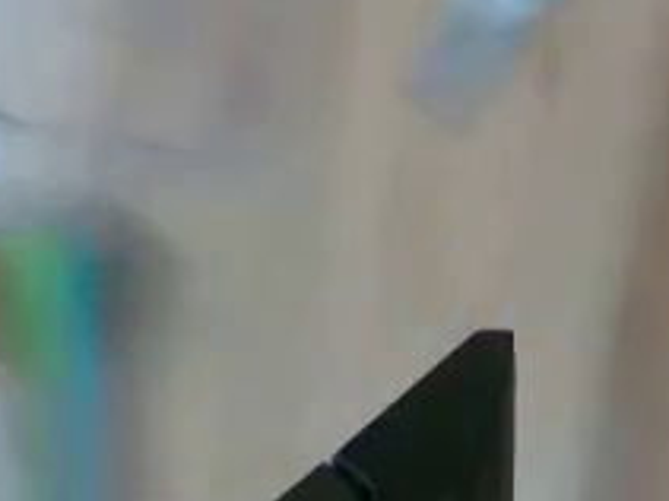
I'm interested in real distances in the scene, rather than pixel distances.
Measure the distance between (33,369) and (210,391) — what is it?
78 millimetres

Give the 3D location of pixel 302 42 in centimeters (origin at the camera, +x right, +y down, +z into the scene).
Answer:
(-1.0, -7.3, 36.8)

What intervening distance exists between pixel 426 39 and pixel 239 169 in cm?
8.6

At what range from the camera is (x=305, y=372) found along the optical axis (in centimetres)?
38.4

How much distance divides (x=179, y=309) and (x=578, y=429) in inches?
6.18

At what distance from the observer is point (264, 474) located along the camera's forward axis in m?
0.40

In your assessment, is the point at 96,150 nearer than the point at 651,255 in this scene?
No

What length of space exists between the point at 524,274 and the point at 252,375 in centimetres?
11.3

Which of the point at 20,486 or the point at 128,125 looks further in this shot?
the point at 20,486

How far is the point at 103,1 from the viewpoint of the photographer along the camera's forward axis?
40.0cm

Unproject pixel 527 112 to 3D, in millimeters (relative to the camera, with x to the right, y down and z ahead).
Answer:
(65, -46, 337)

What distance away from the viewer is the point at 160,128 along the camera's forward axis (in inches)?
15.62

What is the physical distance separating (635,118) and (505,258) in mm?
65

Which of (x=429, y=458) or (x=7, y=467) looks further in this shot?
(x=7, y=467)

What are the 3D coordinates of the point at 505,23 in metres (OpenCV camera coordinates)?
(0.057, -0.076, 0.336)

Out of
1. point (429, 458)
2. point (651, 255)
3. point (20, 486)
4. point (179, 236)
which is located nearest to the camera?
point (429, 458)

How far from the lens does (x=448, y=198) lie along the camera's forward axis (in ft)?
1.16

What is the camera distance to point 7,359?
0.44m

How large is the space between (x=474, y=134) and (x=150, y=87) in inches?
4.98

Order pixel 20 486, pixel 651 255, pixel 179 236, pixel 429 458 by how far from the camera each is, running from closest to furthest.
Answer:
pixel 429 458
pixel 651 255
pixel 179 236
pixel 20 486

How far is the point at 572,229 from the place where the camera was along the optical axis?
1.099 ft

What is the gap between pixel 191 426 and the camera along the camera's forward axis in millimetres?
407

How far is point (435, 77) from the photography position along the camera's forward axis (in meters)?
0.35
